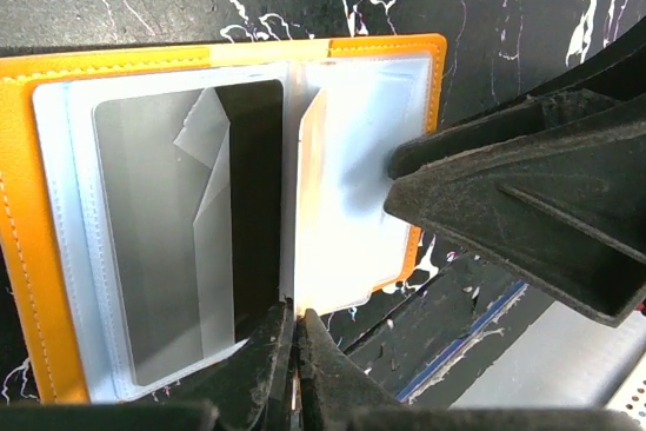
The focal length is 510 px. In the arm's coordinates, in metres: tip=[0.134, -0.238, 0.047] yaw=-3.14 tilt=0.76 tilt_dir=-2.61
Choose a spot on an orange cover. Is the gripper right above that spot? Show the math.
Orange cover: pixel (0, 80)
Going straight down, the gripper lands at: (240, 272)
Offset right in the picture: about -0.055 m
Offset up in the picture: about 0.068 m
Picture right, in the arm's axes = (cos(yaw), sin(yaw)) = (cos(-3.14), sin(-3.14)) = (-1.000, -0.002)
Picture up, in the arm's axes = (-sin(yaw), cos(yaw)) = (0.002, -1.000)
Move = offset right * picture right + offset up * picture up = -0.055 * (-1.000, -0.002) + 0.068 * (0.002, -1.000) = (0.055, -0.068) m
New position = tip + move = (0.134, -0.238) + (0.055, -0.068) = (0.189, -0.306) m
Length of the move = sqrt(0.055^2 + (-0.068)^2) = 0.087 m
Lined up (within 0.02 m)? 0.087 >= 0.02, so no
